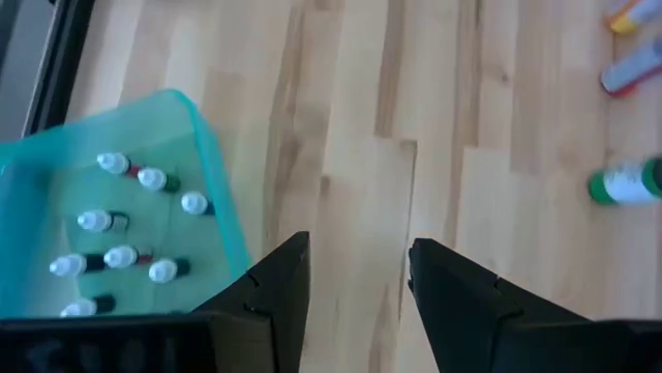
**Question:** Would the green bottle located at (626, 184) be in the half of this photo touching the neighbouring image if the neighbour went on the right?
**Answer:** Yes

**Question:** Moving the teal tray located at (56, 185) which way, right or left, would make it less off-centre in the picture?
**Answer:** Right

